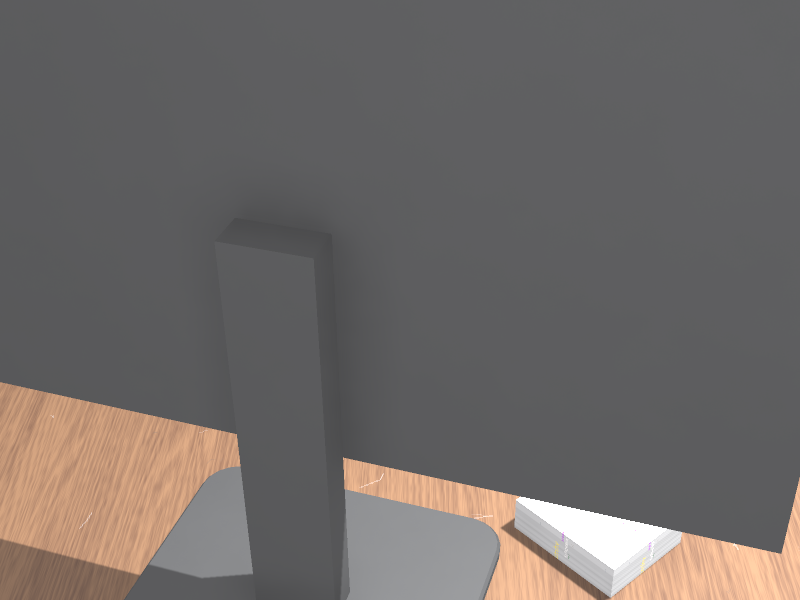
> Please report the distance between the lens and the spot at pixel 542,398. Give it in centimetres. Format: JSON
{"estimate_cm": 63.4}
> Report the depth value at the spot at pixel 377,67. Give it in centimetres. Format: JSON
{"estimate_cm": 55.8}
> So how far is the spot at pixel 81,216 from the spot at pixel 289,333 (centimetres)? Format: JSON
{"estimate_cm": 14.2}
